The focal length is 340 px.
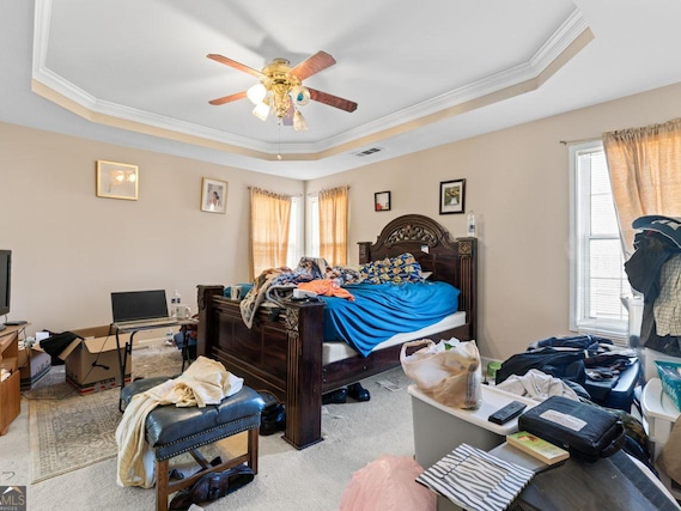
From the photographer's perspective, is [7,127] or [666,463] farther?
[7,127]

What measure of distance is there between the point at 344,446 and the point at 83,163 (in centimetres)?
435

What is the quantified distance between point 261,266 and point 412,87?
360 centimetres

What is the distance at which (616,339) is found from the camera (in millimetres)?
3056

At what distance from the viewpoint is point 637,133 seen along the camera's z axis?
2.86 m

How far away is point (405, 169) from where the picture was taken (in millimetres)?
4763

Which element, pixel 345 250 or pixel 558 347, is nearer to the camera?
pixel 558 347

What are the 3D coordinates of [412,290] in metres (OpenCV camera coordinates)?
(0.71, 0.35, 3.39)

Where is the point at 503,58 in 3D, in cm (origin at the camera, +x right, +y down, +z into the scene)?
(132, -161, 277)

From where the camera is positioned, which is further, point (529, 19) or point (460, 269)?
point (460, 269)

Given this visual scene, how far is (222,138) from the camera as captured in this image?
4.53 m

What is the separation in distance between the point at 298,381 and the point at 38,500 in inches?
54.4

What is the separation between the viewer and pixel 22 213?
3.65m

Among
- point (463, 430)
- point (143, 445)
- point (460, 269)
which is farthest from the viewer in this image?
point (460, 269)

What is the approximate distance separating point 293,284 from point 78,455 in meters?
1.73

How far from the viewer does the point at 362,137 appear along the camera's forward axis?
4.42m

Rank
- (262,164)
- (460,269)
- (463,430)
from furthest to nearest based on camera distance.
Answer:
1. (262,164)
2. (460,269)
3. (463,430)

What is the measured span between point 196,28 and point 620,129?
3561 mm

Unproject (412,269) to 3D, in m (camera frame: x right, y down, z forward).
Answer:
(0.83, 0.17, 3.96)

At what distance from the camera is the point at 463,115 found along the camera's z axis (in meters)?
3.46

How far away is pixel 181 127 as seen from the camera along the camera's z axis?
4143 millimetres

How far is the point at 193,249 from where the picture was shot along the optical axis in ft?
16.2

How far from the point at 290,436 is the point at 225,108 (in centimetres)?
333
